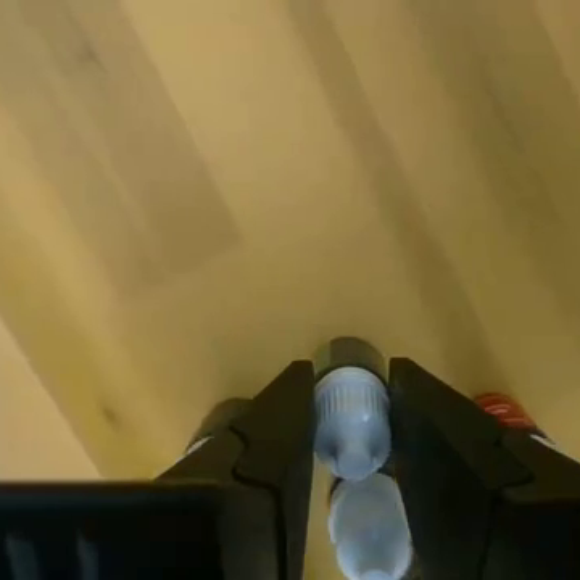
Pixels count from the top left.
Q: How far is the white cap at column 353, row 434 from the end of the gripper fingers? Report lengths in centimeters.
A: 2
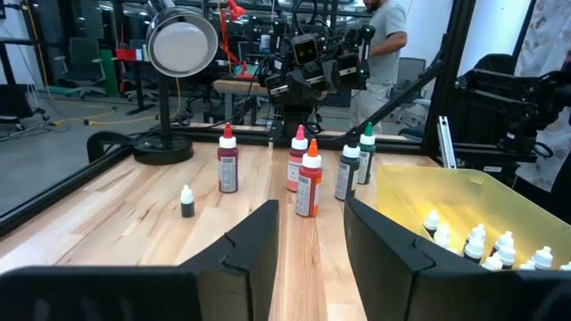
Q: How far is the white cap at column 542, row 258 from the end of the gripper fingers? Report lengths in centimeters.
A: 30
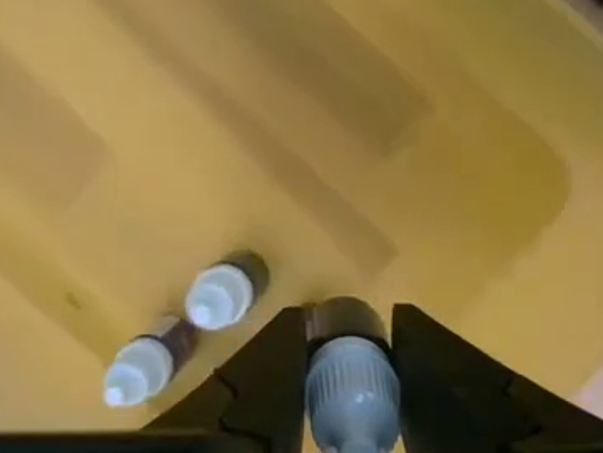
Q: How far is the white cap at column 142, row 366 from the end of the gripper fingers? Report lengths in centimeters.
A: 8
